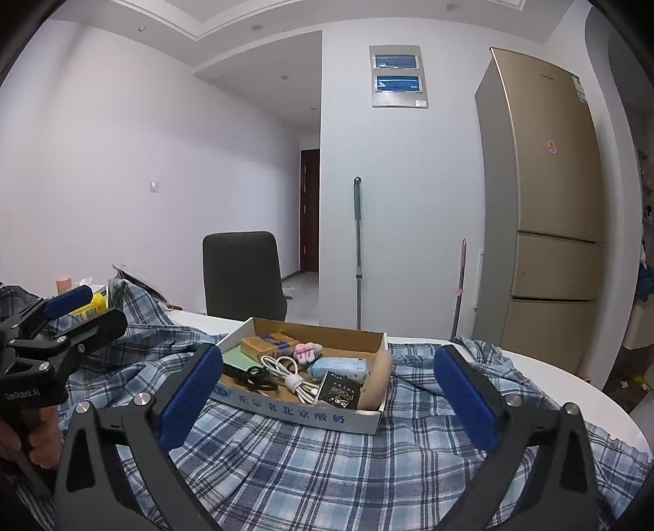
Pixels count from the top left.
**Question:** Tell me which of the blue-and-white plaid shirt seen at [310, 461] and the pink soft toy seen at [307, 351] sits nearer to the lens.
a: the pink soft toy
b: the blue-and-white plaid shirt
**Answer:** b

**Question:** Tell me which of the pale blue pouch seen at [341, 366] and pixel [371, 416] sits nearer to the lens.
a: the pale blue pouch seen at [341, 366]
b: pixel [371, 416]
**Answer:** b

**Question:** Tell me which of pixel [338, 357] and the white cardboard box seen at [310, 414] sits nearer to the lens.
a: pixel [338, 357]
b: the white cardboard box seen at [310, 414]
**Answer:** b

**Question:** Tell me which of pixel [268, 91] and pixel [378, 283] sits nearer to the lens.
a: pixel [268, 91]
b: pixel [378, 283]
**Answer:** b

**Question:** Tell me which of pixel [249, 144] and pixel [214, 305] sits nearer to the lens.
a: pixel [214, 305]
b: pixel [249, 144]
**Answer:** a

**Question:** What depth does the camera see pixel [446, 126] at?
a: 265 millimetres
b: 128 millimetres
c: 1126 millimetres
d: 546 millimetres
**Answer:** c

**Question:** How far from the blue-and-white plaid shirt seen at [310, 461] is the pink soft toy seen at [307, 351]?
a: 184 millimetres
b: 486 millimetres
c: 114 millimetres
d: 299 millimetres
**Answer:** a

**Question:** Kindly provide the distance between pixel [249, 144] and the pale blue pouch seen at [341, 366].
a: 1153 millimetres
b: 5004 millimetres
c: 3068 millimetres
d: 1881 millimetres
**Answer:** c

